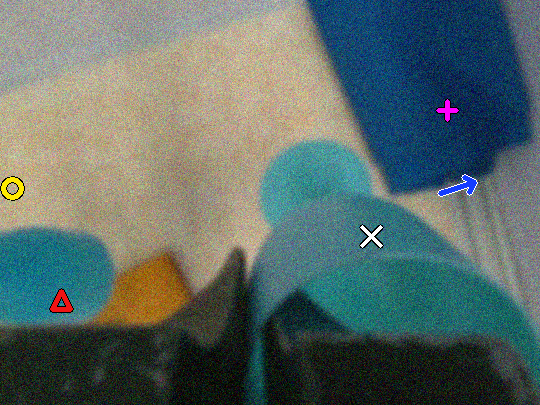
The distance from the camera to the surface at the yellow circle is 52.0 centimeters.
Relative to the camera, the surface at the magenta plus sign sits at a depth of 41.7 centimeters.
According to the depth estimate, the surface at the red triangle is 27.0 centimeters from the camera.
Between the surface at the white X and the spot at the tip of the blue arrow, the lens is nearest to the surface at the white X.
